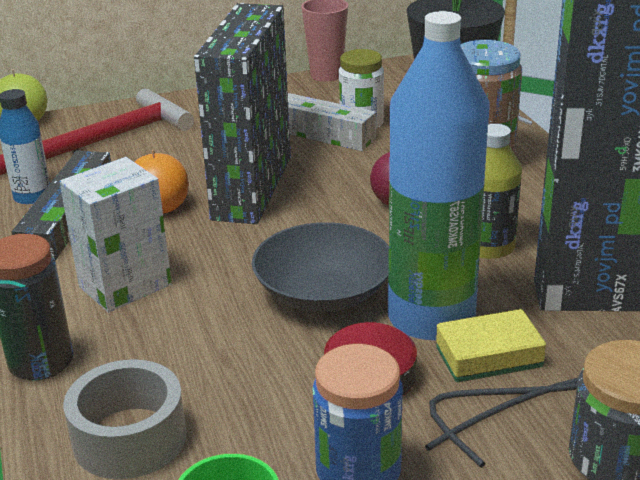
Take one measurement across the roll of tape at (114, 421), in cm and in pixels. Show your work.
Real size ≈ 9.5 cm
Opposite edges: (68, 430), (182, 408)
Size in pixels = √((182 - 68)² + (430 - 408)²) = 116 px
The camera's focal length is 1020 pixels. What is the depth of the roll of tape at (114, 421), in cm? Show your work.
Distance = focal length · real size / size in pixels = 1020 · 9.5 / 116 = 83.5 cm
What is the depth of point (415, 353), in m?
0.927
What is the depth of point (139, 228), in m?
1.030
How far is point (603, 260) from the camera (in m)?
0.995
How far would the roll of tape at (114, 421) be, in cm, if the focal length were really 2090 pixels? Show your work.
Distance = focal length · real size / size in pixels = 2090 · 9.5 / 116 = 171.2 cm
